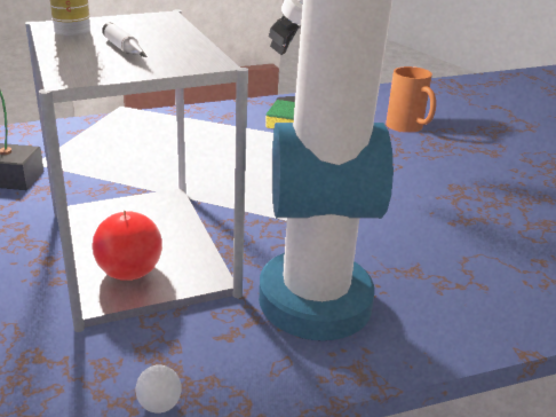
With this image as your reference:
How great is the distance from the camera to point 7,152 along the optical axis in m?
0.905

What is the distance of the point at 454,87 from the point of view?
1372mm

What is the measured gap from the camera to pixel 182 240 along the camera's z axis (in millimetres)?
799

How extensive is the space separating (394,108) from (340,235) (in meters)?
0.572

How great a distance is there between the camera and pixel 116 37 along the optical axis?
2.028ft

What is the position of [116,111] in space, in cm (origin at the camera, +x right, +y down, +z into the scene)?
(-32.2, -19.3, 118.5)

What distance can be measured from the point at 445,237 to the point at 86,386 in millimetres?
512

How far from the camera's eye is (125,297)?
0.695 metres

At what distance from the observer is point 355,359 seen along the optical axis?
2.155 feet

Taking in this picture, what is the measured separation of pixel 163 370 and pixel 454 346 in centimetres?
31.6

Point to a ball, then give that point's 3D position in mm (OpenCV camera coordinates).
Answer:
(158, 388), at (-109, 164, 555)

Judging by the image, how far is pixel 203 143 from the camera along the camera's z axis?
1.077 metres

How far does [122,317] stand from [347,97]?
350mm

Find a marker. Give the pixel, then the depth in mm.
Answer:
(122, 39), 606 mm

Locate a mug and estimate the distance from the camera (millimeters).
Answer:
(410, 100), 1124 millimeters

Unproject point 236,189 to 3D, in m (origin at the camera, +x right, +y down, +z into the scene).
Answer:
(-0.045, -0.020, 0.650)

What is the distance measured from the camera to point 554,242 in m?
0.868
